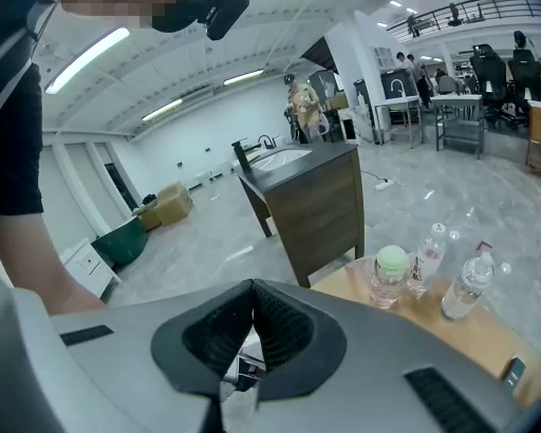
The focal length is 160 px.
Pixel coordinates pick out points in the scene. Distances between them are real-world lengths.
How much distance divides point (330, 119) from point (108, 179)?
5.435 metres

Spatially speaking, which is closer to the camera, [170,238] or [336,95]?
[170,238]

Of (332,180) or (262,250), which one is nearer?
(332,180)

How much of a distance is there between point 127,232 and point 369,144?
475.9 cm

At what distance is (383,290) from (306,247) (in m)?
0.424

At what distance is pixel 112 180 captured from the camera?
9.479 ft

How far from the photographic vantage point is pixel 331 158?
59.5 centimetres

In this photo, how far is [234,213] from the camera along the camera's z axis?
7.682 feet

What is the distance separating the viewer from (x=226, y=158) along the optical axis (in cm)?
488.8

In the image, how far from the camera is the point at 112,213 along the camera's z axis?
2598 millimetres

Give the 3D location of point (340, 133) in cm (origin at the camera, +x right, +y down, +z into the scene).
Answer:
(179.8, -203.9, 357.3)

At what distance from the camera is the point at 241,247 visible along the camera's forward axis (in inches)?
62.85

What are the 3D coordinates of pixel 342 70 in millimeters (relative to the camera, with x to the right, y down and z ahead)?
(1720, -3227, 2634)

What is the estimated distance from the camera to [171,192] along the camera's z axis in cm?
306.2

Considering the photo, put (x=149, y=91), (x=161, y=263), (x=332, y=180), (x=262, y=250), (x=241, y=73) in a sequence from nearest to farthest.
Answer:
(x=332, y=180) → (x=262, y=250) → (x=161, y=263) → (x=149, y=91) → (x=241, y=73)

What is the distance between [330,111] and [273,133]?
6.989 feet

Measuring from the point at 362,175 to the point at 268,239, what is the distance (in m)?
1.456

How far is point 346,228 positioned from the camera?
0.791 metres

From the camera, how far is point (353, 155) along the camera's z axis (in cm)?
62.8

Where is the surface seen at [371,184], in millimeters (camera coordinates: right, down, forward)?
(1169, -352, 1682)

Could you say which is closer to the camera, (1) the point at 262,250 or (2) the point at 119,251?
(1) the point at 262,250

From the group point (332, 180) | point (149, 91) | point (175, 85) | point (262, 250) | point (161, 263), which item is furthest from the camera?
point (175, 85)

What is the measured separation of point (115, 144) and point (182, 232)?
3575mm
